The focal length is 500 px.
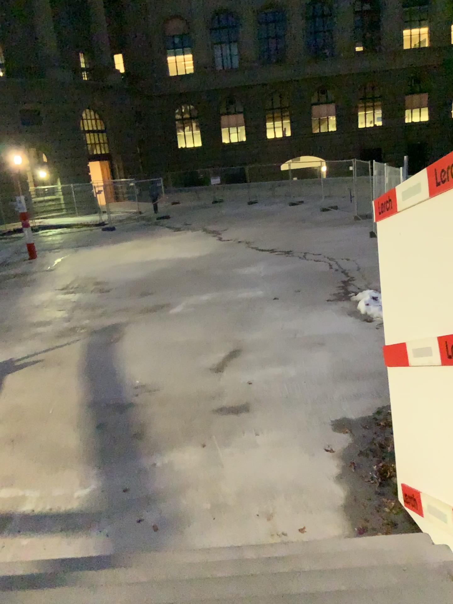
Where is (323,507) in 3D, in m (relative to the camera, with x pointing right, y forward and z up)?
(0.69, 3.57, -1.50)

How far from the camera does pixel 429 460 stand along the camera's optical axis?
2.91 meters

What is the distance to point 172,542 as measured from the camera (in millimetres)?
3197

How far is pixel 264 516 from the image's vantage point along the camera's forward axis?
354 centimetres

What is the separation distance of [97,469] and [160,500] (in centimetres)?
75

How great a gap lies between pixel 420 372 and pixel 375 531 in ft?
3.57

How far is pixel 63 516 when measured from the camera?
147 inches

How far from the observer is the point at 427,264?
2.74 meters

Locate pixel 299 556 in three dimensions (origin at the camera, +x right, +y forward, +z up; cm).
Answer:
(40, 274, -142)

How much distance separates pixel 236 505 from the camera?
3.75 metres

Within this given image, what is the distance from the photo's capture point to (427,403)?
2885 millimetres

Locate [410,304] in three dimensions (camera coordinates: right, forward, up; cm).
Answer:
(106, 287, -5)

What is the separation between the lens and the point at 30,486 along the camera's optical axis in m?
4.12

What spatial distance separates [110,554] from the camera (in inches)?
119
